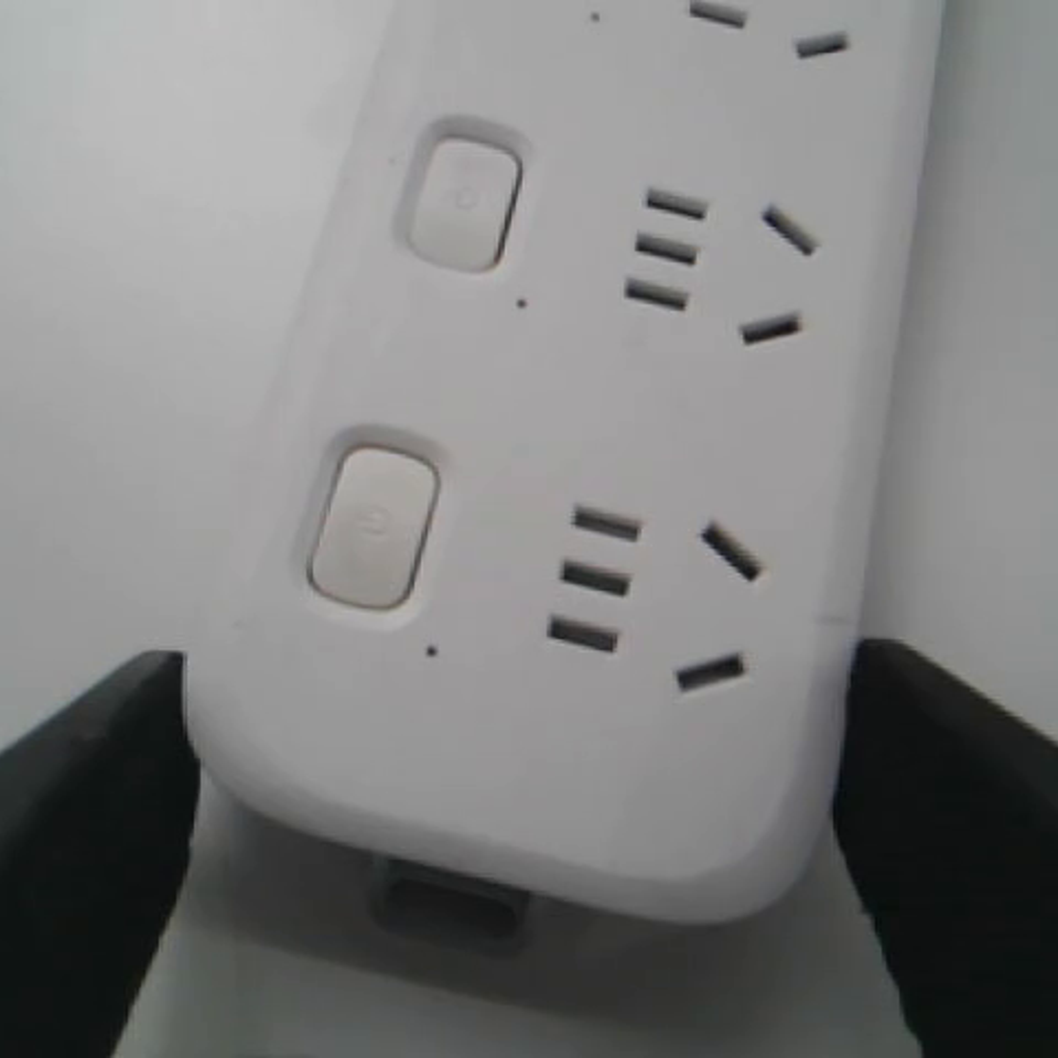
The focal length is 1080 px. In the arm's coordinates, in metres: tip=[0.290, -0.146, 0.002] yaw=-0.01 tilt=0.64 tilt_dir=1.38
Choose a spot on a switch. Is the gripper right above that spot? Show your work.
Switch: at (382, 497)
Going straight down, the gripper lands at: (522, 769)
Offset right in the picture ~ -0.016 m
Offset up in the picture ~ 0.027 m
Picture right, in the arm's axes = (cos(yaw), sin(yaw)) = (cos(-0.01), sin(-0.01)) = (1.000, -0.010)
Picture up, in the arm's axes = (-sin(yaw), cos(yaw)) = (0.010, 1.000)
Move = offset right * picture right + offset up * picture up = -0.016 * (1.000, -0.010) + 0.027 * (0.010, 1.000) = (-0.016, 0.027) m
Target = tip + move = (0.290, -0.146) + (-0.016, 0.027) = (0.274, -0.119) m
Length of the move = sqrt((-0.016)**2 + 0.027**2) = 0.031 m
Lined up (within 0.02 m)? 0.031 >= 0.02, so no
